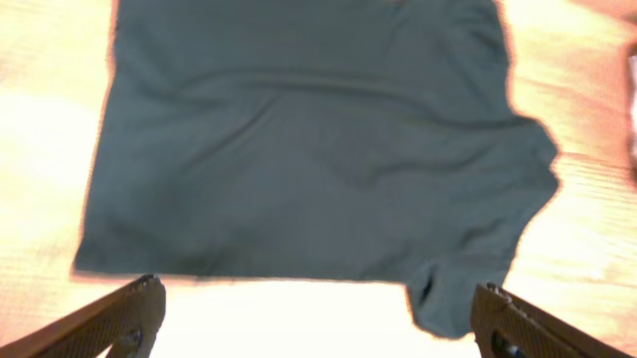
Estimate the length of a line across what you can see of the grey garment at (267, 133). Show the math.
Physical size ~ 63.1 cm
Edges: (108, 106), (556, 184)
Size in pixels = sqrt((556 - 108)**2 + (184 - 106)**2) = 455 px
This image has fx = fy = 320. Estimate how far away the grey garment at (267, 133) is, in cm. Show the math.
Distance = focal length * physical size / size in pixels = 320 * 63.1 / 455 = 44.4 cm
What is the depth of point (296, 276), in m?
0.402
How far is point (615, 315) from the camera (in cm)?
51.1
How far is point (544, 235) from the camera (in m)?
0.491
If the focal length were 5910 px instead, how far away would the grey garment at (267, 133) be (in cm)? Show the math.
Distance = focal length * physical size / size in pixels = 5910 * 63.1 / 455 = 819.6 cm
